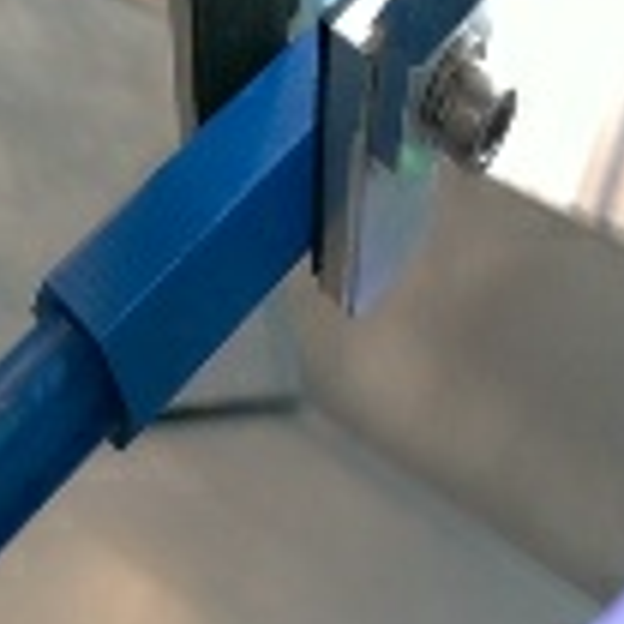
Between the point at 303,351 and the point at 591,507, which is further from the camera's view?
the point at 303,351

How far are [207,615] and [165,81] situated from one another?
1.021 feet

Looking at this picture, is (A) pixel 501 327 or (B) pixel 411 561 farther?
(A) pixel 501 327

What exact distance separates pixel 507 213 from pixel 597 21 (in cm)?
13.3

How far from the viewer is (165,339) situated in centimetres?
12.4

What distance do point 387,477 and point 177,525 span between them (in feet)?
0.614

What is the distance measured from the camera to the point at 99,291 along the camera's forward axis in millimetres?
119

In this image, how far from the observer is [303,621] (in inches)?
14.60

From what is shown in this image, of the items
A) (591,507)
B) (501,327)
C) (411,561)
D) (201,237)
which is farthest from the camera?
(501,327)

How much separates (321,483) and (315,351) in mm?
112

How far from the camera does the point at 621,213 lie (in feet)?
1.911

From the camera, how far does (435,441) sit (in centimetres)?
56.3

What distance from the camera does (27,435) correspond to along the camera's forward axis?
0.113 m

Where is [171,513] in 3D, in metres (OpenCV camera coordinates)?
(-0.062, 0.066, 0.404)

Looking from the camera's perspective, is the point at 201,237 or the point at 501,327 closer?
the point at 201,237

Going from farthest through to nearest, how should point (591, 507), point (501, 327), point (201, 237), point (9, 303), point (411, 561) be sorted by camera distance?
point (501, 327)
point (591, 507)
point (411, 561)
point (9, 303)
point (201, 237)

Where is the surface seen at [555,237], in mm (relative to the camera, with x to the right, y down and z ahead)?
(139, -32, 552)

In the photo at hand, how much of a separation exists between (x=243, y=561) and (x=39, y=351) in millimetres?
286

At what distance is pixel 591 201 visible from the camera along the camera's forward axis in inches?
23.15

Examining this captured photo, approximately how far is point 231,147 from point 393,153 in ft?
0.079

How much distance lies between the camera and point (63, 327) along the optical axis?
0.389ft

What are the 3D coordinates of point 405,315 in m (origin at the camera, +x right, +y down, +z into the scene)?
(0.056, 0.002, 0.585)

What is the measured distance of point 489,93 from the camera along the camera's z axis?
0.390ft
